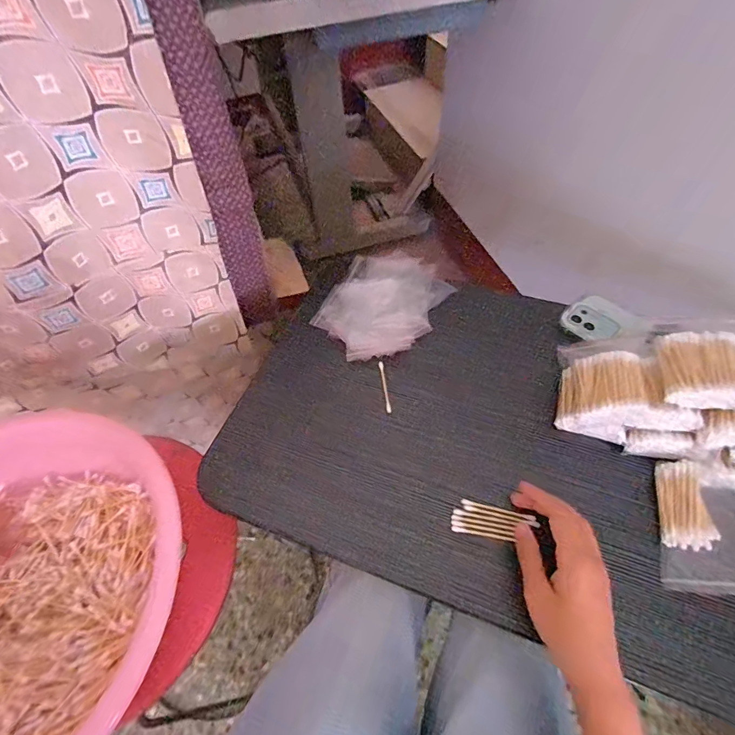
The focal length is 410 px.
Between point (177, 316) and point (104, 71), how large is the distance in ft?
0.940

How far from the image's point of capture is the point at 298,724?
13.67 inches

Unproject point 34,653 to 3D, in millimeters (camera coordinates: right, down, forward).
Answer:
(-301, 258, 366)

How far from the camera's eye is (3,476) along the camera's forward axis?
0.458 metres

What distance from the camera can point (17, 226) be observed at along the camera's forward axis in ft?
1.270

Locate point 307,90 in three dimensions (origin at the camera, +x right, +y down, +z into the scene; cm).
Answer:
(-11.6, -53.7, 78.6)

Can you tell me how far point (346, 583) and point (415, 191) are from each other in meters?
1.230

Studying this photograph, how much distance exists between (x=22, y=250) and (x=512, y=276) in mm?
949

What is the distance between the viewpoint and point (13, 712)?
325mm

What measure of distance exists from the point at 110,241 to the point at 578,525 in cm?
55.8

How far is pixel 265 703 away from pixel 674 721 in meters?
0.716

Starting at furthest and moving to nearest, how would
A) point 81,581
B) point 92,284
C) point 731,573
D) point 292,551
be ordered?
1. point 292,551
2. point 92,284
3. point 81,581
4. point 731,573

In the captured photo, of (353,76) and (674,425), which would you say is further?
(353,76)

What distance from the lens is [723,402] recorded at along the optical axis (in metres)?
0.345

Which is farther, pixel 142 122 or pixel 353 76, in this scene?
pixel 353 76

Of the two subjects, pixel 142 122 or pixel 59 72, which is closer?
pixel 59 72

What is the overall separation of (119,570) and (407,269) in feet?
1.576

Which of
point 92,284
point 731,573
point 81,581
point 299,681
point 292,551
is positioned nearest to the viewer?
point 731,573

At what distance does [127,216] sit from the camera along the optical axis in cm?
45.5

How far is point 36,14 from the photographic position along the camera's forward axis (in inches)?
12.50

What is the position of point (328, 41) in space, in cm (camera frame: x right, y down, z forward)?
(-6.9, -57.6, 71.6)

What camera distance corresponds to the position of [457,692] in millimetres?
366

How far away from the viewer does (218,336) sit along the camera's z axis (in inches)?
24.65
